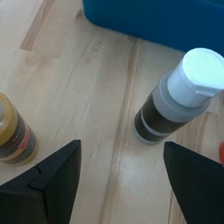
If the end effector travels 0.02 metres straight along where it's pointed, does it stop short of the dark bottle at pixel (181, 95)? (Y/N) N
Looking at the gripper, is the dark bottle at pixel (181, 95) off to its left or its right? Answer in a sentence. Relative to my fingers, the dark bottle at pixel (181, 95) is on my right.
